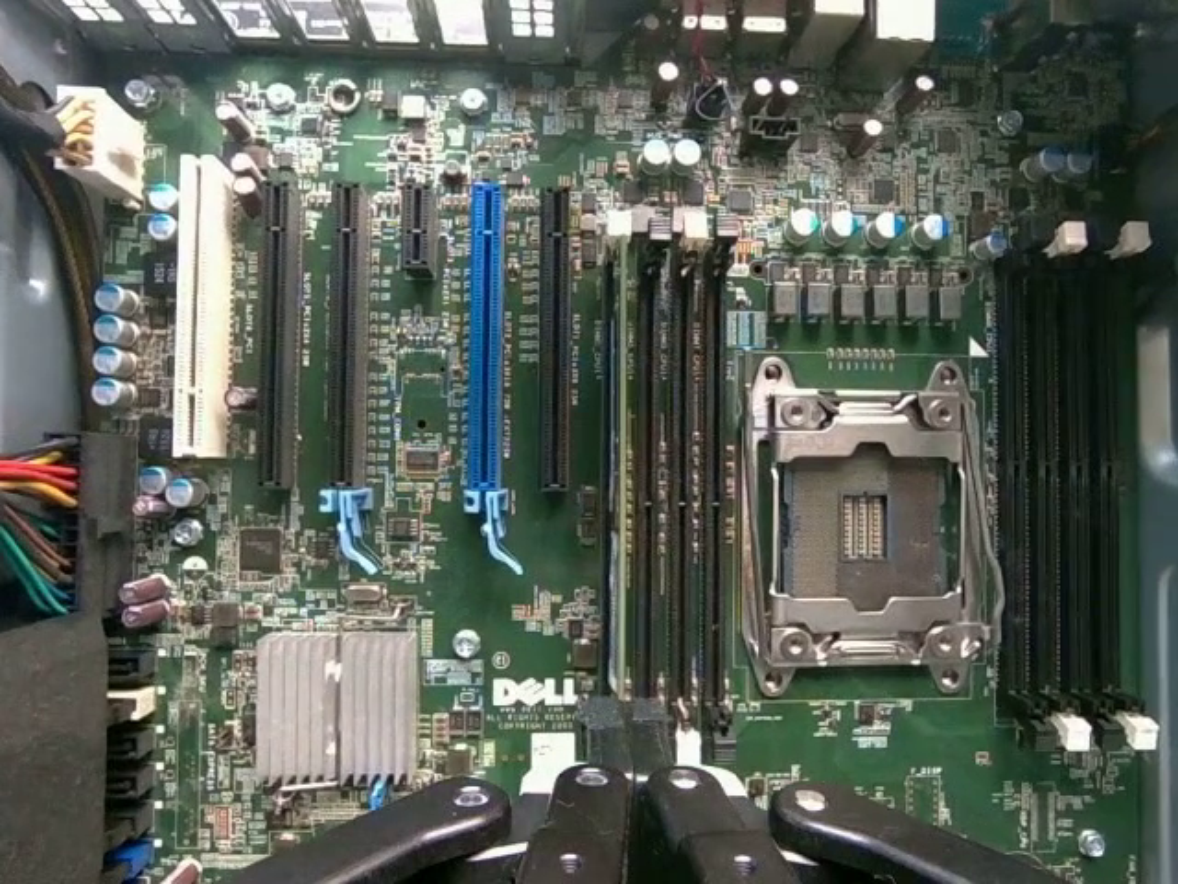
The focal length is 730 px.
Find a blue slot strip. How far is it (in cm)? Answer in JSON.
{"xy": [485, 496], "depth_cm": 20.8}
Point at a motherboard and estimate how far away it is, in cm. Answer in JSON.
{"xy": [554, 387], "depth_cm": 21.8}
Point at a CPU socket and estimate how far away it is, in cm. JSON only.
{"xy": [860, 511], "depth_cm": 22.4}
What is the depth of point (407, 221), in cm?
21.3
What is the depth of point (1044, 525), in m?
0.225
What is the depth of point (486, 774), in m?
0.218
